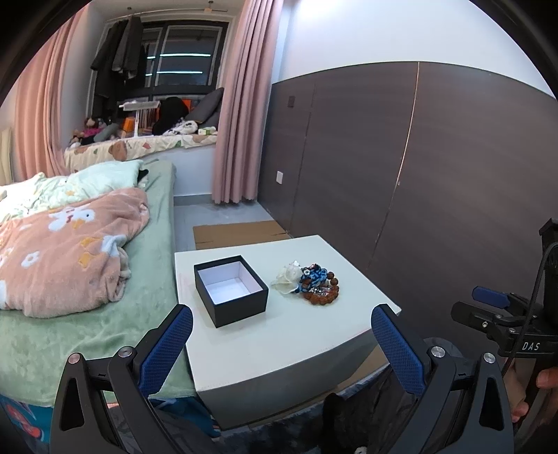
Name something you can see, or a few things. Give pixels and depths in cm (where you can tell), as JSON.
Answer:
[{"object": "low white table", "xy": [279, 335], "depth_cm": 34.8}, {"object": "green sheet", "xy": [69, 335]}, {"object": "pink blanket", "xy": [62, 251]}, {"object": "dark panelled wall", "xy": [418, 174], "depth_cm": 64.9}]

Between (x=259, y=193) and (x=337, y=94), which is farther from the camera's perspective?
(x=259, y=193)

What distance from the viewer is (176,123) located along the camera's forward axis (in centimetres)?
171.4

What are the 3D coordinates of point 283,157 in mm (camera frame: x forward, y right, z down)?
(1559, 19, -653)

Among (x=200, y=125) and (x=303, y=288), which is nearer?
(x=303, y=288)

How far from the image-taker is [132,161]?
0.88 metres

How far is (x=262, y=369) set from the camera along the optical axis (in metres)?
0.28

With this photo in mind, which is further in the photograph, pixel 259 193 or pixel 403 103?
pixel 259 193

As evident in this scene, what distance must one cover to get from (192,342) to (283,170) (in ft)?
4.84

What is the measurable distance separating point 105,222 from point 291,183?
124.7 centimetres

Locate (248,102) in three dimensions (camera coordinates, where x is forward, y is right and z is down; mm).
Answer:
(1469, -260, -1135)

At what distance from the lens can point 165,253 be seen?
1.644ft

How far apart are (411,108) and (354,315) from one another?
0.78 metres

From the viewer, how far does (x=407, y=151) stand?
669mm

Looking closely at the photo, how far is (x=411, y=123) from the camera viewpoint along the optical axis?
0.62m

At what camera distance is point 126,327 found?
0.941ft

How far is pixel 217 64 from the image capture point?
1905mm

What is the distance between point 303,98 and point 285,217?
89.5 cm
